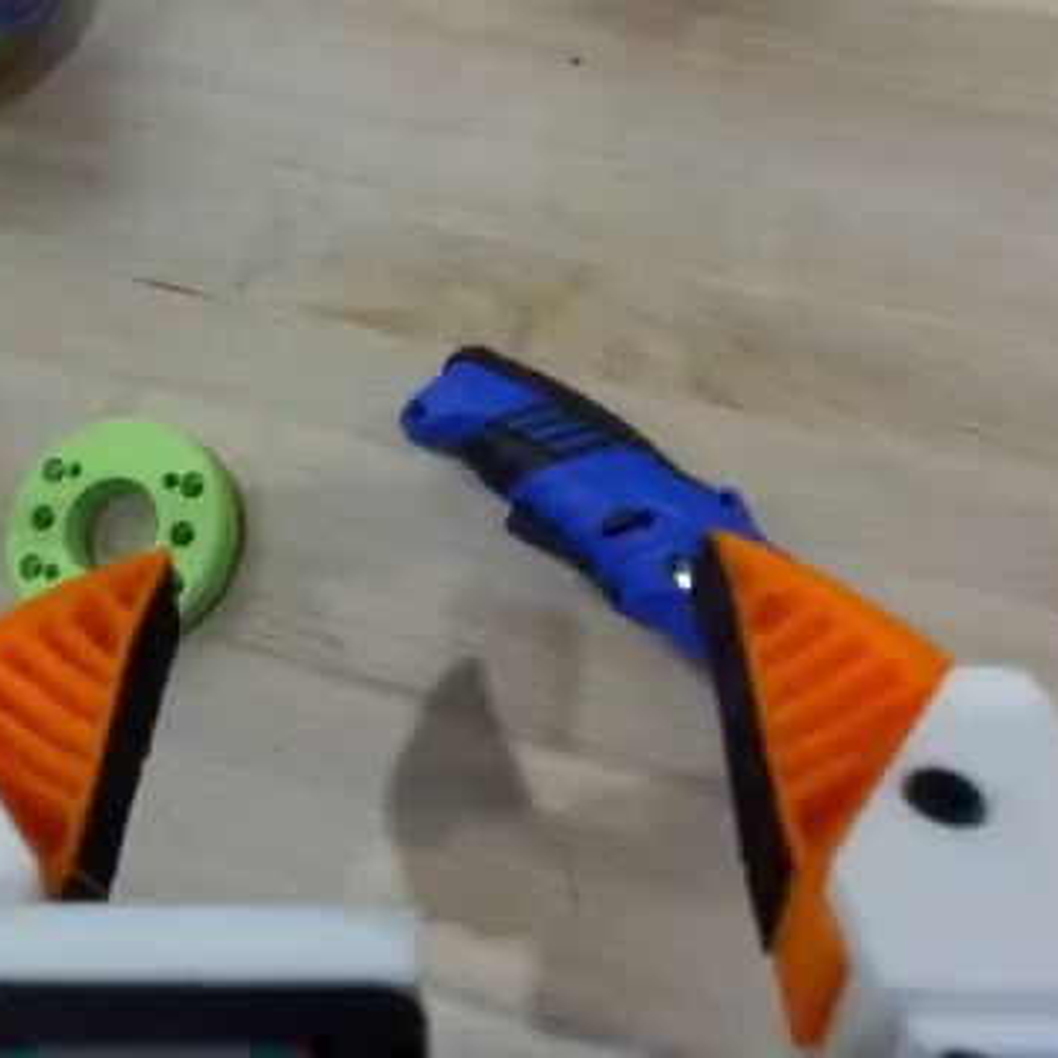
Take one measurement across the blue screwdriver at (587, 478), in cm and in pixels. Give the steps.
Actual size: about 5.2 cm
Edge pixels: (540, 549), (624, 424)
Size in pixels = sqrt((624 - 540)^2 + (549 - 424)^2) = 151 px
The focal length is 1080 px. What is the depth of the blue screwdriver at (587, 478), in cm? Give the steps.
Depth = focal length * actual size / size in pixels = 1080 * 5.2 / 151 = 37.2 cm
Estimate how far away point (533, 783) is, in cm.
38.0
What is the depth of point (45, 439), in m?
0.45
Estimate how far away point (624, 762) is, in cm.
37.6
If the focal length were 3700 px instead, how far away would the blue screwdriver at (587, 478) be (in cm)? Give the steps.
Depth = focal length * actual size / size in pixels = 3700 * 5.2 / 151 = 127.4 cm
